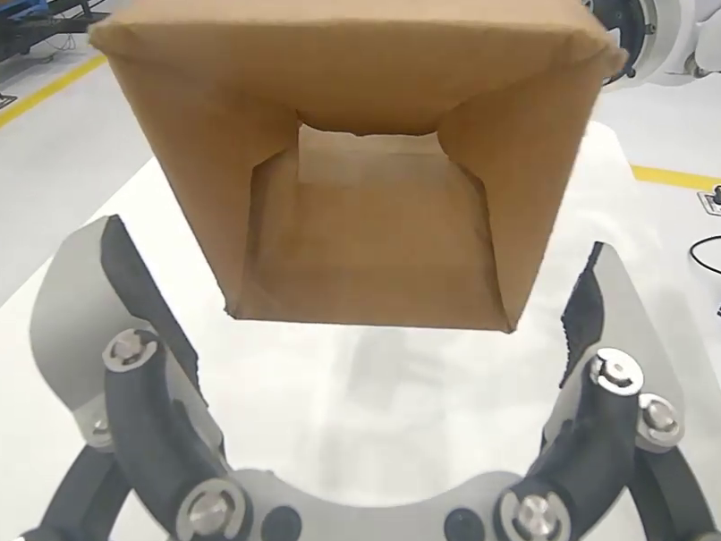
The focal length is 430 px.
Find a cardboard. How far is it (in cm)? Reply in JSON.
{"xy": [432, 51], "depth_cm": 5.9}
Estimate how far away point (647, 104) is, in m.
2.003
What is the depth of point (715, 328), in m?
1.091
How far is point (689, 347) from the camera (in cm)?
36.5
